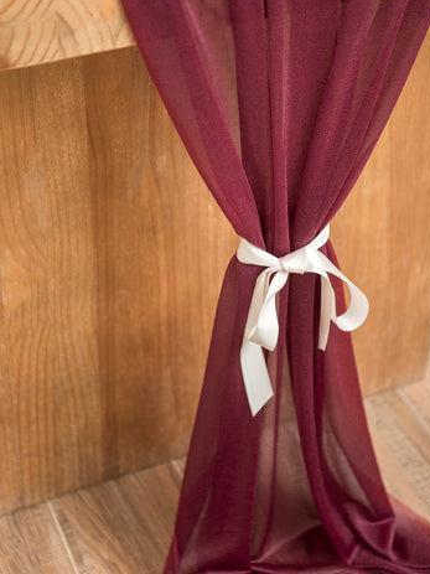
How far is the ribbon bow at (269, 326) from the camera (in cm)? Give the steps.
Edges: (252, 244), (252, 416)
Actual span ~ 17.0 cm
Span in the image = 416 - 244 = 172 px
Focal length ~ 1710 px
Depth = focal length * actual span / span in the image = 1710 * 17.0 / 172 = 169.0 cm
